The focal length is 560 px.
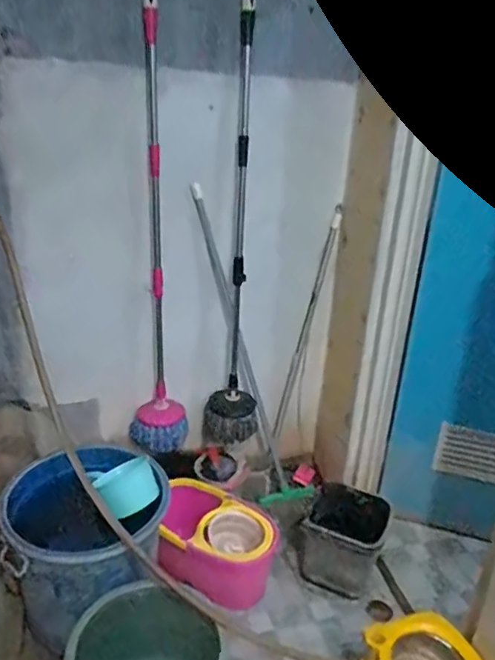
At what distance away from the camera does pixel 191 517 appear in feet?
5.664

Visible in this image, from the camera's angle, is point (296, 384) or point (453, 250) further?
point (296, 384)

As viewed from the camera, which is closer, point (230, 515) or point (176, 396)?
point (230, 515)

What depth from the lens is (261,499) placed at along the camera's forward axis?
6.642 feet

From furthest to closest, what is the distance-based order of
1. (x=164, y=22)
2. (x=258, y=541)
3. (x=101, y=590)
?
1. (x=258, y=541)
2. (x=164, y=22)
3. (x=101, y=590)

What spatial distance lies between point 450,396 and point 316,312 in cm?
53.8

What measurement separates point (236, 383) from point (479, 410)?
0.813m

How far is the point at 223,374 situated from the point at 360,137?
90.2cm

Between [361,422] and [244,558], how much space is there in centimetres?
60.9

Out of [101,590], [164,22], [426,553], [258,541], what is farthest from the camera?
[426,553]

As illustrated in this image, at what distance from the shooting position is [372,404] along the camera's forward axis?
189.6 cm

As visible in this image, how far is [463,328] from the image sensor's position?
1740 mm

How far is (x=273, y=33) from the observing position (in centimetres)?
162.3

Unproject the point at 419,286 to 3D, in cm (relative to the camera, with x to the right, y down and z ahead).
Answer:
(52.0, -13.2, 168.0)

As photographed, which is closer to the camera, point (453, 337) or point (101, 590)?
point (101, 590)

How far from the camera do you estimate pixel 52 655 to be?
1384 millimetres

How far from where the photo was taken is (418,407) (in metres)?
1.868

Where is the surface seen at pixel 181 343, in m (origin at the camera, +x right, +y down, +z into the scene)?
(-0.234, 0.047, 1.960)

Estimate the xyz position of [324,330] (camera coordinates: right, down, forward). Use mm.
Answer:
(283, 3, 2052)

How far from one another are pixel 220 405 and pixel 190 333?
0.917ft

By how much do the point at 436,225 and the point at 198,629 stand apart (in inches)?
48.29

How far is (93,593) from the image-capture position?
1.380m

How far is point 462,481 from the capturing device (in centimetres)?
187.6
